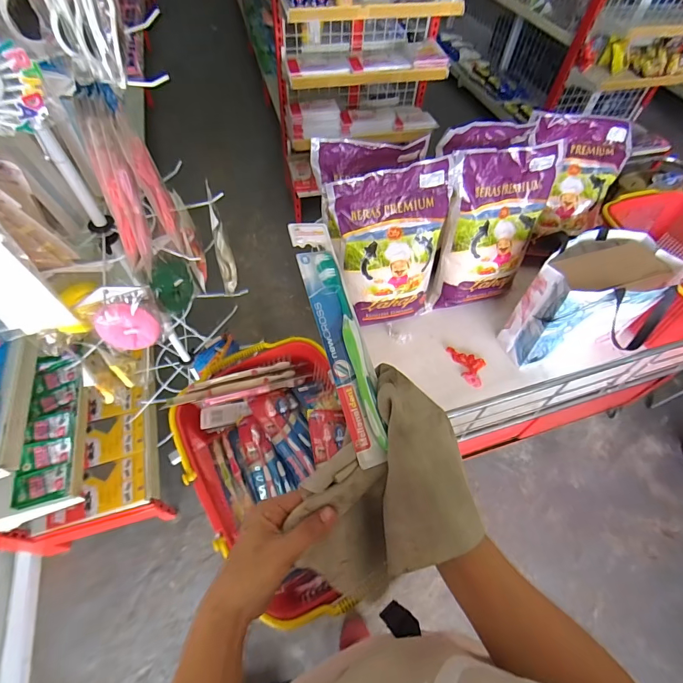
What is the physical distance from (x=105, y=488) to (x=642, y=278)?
4.993 feet

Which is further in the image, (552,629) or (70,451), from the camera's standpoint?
(70,451)

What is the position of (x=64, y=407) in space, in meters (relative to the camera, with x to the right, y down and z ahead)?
(-0.754, 0.181, 1.069)

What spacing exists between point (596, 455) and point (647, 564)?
37.0 cm

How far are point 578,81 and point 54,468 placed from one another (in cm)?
301.0

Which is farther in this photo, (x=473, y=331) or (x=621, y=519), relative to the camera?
(x=621, y=519)

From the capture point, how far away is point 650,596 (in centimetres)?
125.4

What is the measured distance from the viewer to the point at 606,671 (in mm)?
294

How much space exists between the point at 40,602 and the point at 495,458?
1.538 m

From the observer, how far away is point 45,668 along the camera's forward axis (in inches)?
43.51

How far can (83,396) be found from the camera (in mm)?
1114

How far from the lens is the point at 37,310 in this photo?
0.529 m

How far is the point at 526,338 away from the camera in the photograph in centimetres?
94.9

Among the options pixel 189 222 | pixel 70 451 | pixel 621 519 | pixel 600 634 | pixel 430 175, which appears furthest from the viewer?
pixel 621 519

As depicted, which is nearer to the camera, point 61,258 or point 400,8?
point 61,258

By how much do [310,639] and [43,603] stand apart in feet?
2.701

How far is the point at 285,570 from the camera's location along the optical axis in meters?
0.333

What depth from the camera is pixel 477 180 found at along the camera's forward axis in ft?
2.878

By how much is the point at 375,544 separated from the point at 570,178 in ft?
3.723

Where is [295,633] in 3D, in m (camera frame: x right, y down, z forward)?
(-0.133, 0.843, 1.131)

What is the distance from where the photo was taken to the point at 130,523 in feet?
4.178

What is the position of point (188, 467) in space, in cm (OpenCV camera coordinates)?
(-23.5, 19.5, 60.5)

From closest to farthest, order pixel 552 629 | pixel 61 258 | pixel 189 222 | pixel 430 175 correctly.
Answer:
pixel 552 629, pixel 61 258, pixel 189 222, pixel 430 175
